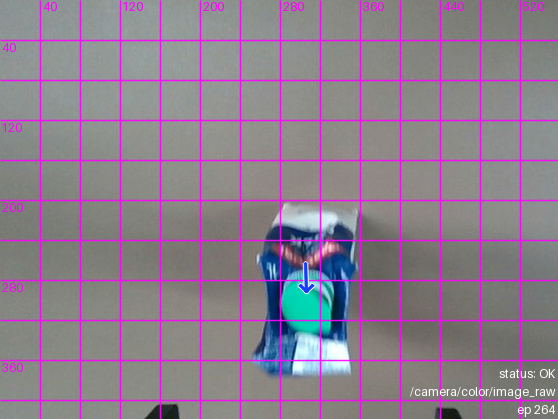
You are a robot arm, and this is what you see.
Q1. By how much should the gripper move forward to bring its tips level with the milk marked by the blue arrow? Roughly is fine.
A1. around 9 cm

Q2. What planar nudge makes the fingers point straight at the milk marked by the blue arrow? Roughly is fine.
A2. left: 1 cm and up: 3 cm

